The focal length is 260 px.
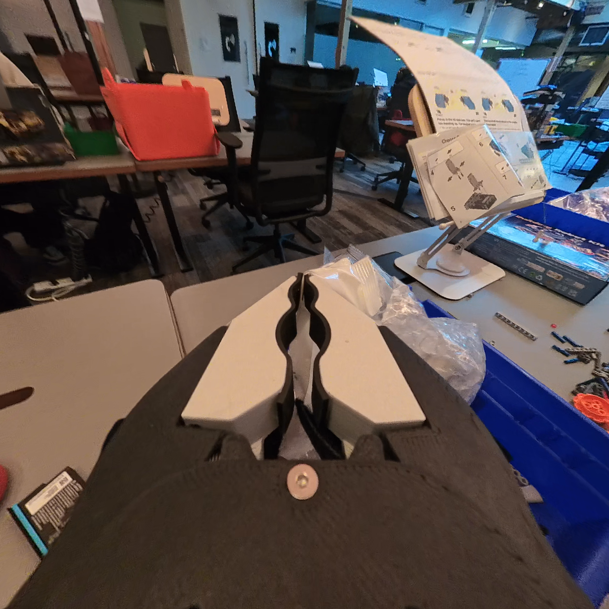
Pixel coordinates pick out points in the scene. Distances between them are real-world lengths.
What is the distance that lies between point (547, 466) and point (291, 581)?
353mm

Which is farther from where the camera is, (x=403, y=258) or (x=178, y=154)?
(x=178, y=154)

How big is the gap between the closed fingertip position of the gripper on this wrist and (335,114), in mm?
1316

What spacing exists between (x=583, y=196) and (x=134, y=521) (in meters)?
1.14

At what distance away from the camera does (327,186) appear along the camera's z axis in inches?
56.87

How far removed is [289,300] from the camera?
111 millimetres

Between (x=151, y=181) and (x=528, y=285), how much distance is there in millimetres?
3390

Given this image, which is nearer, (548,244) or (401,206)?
(548,244)

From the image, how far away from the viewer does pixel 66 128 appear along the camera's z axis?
1.25m

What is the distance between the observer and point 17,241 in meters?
1.89

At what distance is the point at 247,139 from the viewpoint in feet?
5.71

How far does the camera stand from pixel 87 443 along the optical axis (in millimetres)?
251

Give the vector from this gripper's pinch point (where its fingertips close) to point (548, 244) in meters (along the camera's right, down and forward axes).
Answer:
(0.569, -0.124, 0.443)

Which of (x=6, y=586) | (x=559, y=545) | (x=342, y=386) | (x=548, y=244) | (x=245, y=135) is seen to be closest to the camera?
(x=342, y=386)

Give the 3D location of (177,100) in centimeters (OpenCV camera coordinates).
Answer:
(-56.6, -90.7, 113.6)

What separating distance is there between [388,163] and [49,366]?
493.2cm

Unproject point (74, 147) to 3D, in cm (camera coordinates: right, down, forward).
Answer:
(-108.4, -73.8, 120.5)

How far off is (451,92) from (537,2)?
8236 mm

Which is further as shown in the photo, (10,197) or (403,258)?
(10,197)

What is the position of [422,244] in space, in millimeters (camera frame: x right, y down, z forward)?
(317, -161, 686)

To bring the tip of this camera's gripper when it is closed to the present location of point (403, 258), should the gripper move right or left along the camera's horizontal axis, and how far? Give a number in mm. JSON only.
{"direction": "right", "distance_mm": 239}

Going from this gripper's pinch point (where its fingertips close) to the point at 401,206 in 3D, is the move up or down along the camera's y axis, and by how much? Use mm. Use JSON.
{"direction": "up", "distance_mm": 1035}

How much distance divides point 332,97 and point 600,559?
4.404 feet

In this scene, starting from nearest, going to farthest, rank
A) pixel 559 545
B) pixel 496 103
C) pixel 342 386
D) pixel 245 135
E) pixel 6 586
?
1. pixel 342 386
2. pixel 6 586
3. pixel 559 545
4. pixel 496 103
5. pixel 245 135

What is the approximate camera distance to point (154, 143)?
119.0 centimetres

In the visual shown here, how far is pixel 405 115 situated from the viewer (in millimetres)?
2722

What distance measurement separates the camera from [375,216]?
2642 millimetres
